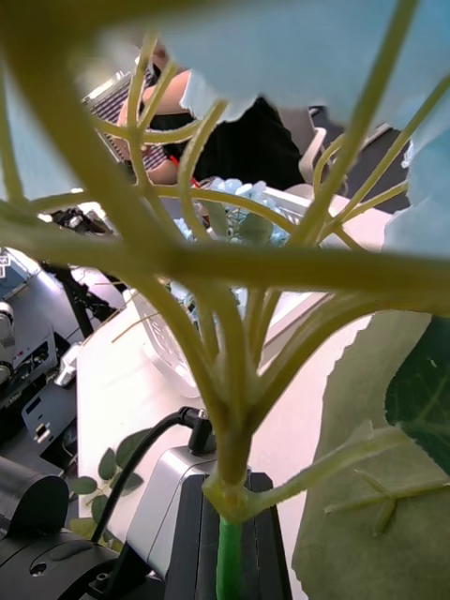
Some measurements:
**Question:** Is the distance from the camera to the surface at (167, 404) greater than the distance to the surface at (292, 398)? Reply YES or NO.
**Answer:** YES

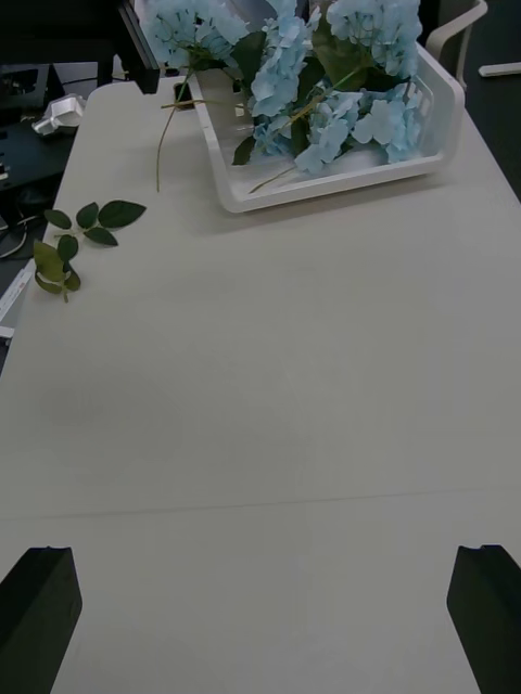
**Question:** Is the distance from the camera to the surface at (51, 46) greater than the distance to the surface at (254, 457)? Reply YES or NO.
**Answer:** NO

